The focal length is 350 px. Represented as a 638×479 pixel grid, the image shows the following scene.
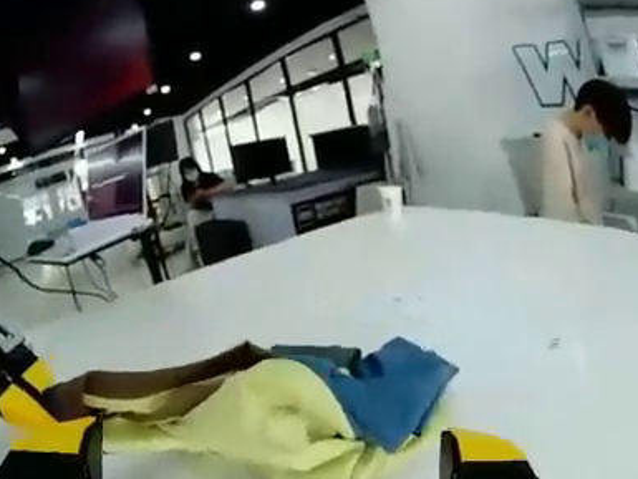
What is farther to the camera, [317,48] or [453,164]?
[317,48]

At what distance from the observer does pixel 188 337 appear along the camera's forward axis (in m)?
0.462

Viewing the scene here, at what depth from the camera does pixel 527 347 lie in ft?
1.080

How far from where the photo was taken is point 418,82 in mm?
2483

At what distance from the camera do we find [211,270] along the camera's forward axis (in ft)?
2.515

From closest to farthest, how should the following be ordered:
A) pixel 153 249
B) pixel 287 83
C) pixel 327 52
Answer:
1. pixel 153 249
2. pixel 327 52
3. pixel 287 83

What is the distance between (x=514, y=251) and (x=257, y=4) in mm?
3398

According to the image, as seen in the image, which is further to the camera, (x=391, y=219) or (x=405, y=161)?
(x=405, y=161)

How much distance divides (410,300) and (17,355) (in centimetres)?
46.9

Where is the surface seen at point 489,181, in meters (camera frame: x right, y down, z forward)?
(1.273, -0.442, 2.367)

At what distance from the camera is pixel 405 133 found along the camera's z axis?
102.63 inches

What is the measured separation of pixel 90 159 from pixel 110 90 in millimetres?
368

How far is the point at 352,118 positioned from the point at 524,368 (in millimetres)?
3933

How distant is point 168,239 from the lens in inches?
162.99

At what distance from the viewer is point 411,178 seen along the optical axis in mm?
2741

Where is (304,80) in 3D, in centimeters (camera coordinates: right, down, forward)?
(-12.6, -207.9, 426.7)

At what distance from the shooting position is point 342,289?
568 millimetres
